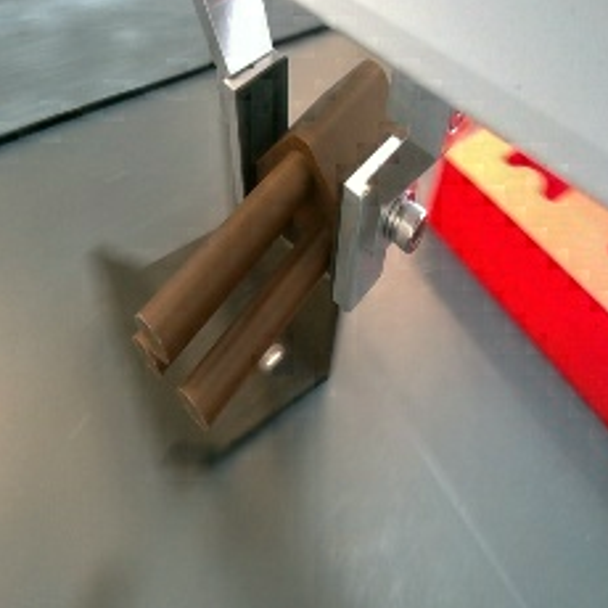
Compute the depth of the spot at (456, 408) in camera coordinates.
About 0.256 m
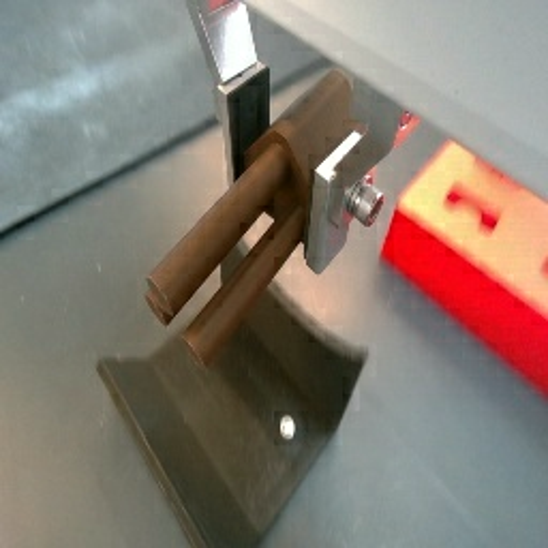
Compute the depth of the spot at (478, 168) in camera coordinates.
About 0.307 m
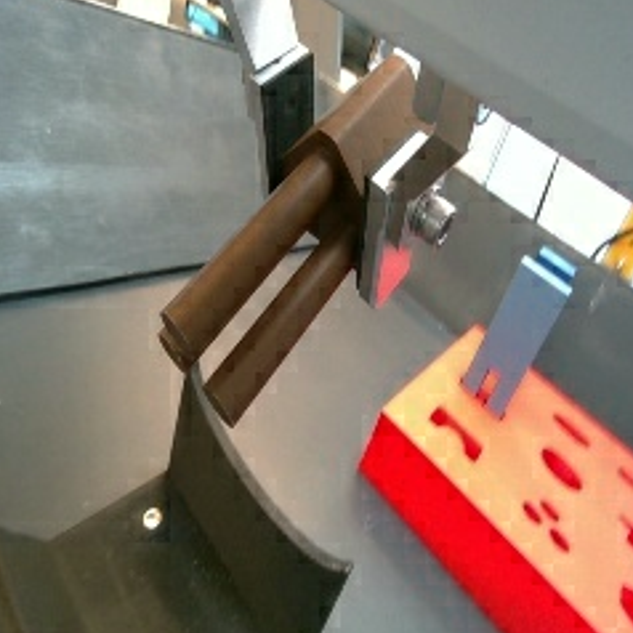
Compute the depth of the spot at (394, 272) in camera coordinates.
About 0.128 m
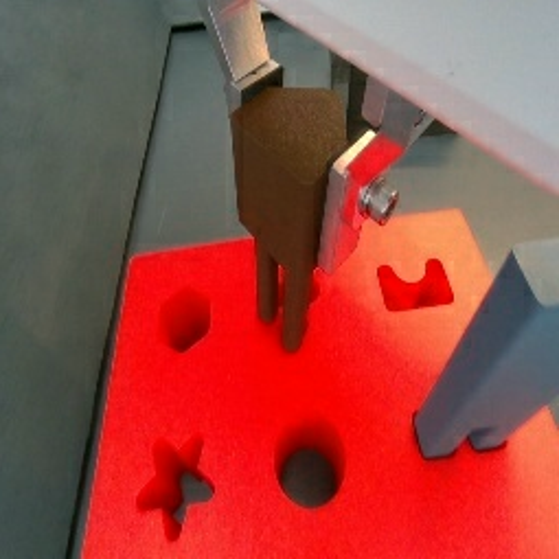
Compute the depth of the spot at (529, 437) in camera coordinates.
About 0.168 m
